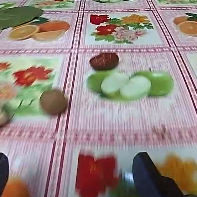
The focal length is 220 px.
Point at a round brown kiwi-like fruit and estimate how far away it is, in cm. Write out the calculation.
Position in the image: (53, 102)
Opposite edges: (38, 102), (67, 102)
Size in the image = 67 - 38 = 29 px
Actual size ~ 2.4 cm
Depth = focal length * actual size / size in the image = 220 * 2.4 / 29 = 18.2 cm
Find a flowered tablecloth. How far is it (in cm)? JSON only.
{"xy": [125, 33], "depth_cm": 27.7}
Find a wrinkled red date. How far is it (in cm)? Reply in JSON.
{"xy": [103, 61], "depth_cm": 22.1}
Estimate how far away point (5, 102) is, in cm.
20.5
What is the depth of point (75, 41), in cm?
27.2
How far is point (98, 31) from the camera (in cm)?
28.7
